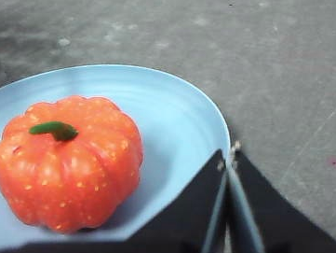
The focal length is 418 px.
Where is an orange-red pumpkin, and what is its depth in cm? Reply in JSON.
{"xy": [67, 160], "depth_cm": 22.0}
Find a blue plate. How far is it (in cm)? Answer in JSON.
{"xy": [167, 109], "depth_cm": 33.0}
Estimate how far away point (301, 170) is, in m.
0.288
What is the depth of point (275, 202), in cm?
9.4
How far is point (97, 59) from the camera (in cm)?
40.7
